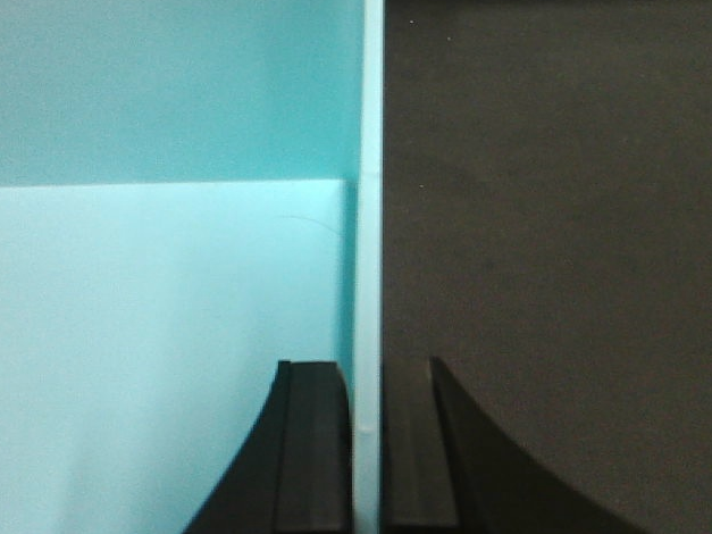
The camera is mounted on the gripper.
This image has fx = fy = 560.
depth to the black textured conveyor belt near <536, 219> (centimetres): 54.8
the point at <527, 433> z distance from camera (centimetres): 41.5
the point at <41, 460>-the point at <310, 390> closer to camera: point at <310, 390>
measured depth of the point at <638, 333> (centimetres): 46.3
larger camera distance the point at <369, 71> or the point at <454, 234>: point at <454, 234>
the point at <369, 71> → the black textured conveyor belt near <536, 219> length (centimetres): 43.8
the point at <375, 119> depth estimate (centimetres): 13.8
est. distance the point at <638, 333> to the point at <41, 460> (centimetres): 42.9
